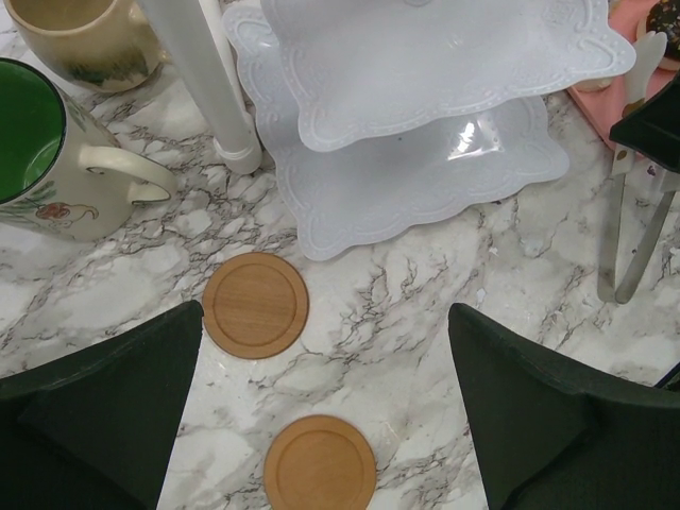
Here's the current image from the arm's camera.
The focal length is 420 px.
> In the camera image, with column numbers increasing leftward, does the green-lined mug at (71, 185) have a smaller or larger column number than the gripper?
Larger.
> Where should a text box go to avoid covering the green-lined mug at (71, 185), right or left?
Right.
